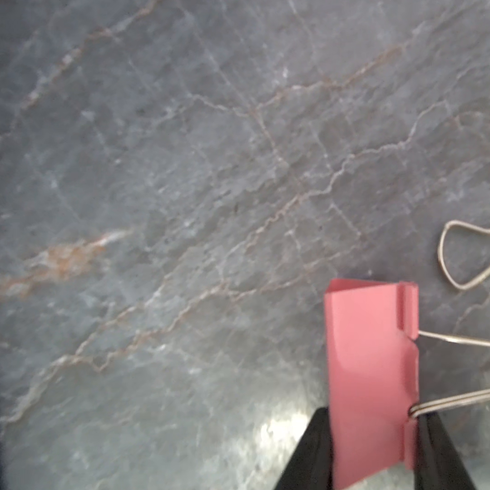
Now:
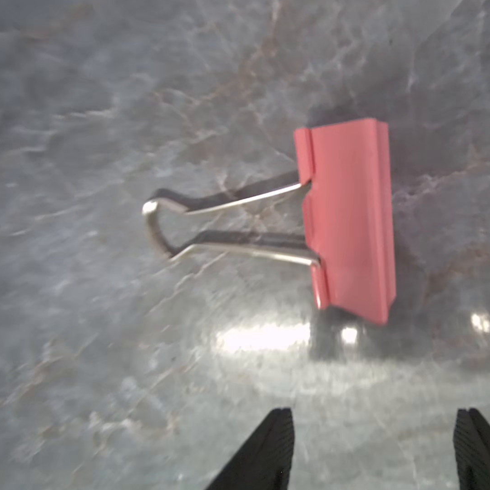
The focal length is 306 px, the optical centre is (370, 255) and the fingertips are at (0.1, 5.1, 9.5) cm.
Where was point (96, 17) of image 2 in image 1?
[401, 58]
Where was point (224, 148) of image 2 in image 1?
out of view
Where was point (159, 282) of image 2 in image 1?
[439, 318]
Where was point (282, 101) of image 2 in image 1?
out of view
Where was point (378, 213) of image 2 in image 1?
out of view
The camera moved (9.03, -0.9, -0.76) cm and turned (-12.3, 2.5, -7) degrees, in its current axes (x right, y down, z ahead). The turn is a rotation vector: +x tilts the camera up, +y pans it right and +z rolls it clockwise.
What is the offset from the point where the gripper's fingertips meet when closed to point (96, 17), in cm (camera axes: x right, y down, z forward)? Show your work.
Match in image 1: (401, 58)
Lens distortion: small
Corrected for the turn = (401, 58) rotated by (12.3, -2.5, 7) degrees = (425, -44)
Parallax in x = 425 - 96 = 329 px
Pixels from centre = 425 - 370 = 55 px
Depth = (focal length * move right - pixels from centre * move ahead) / parallax = (306 * 9.03 - 55 * (-0.76)) / 329 = (2763.18 - (-41.8)) / 329 = 2804.98 / 329 = 8.5 cm
Right of the camera ≈ -7.7 cm
Down from the camera ≈ -6.2 cm
From the fingertips = (right, down, depth) - fingertips = (-7.7, -6.2, 8.5) - (0.1, 5.1, 9.5) = (-7.8, -11.3, -1.0) cm
Between the fingers? no
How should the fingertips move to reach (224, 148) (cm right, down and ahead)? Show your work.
Match in image 1: out of view, so can't triangulate
Estimated depth ≈ 9.3 cm
Right of the camera ≈ -4.5 cm
Down from the camera ≈ -3.0 cm
From the fingertips = (right, down, depth) - fingertips = (-4.5, -3.0, 9.3) - (0.1, 5.1, 9.5) = (-4.6, -8.1, -0.2) cm
Between the fingers? no
